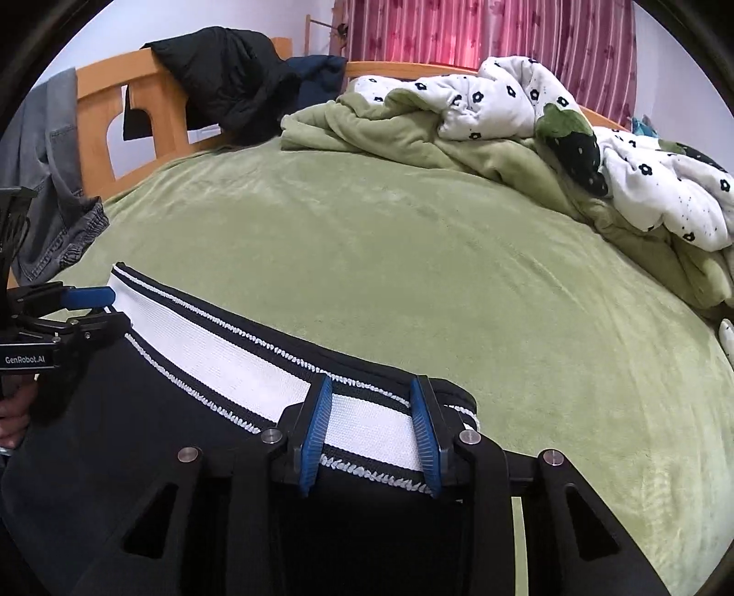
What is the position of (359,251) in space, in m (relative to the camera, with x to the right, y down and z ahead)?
(-0.013, -0.061, 0.279)

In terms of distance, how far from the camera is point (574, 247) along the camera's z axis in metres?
0.333

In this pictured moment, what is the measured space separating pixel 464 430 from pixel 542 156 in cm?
57.1

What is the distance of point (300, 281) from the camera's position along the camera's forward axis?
242 mm

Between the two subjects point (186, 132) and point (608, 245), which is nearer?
point (608, 245)

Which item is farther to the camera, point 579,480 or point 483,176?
point 483,176

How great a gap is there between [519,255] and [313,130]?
571mm

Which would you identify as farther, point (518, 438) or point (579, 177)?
point (579, 177)

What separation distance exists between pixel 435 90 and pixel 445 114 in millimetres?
58

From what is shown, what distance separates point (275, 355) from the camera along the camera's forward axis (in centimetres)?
14.3

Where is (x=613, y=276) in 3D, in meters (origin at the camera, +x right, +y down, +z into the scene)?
(0.344, -0.052, 0.292)

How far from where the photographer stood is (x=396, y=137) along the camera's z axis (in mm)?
501

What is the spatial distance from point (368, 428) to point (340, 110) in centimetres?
67.9

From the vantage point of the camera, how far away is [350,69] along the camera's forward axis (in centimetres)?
66.3

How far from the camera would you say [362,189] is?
15.95 inches

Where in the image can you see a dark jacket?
(229,77)

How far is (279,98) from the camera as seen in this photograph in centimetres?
63.0

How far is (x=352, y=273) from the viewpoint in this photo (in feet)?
0.829

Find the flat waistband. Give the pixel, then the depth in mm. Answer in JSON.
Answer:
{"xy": [229, 353], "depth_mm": 141}
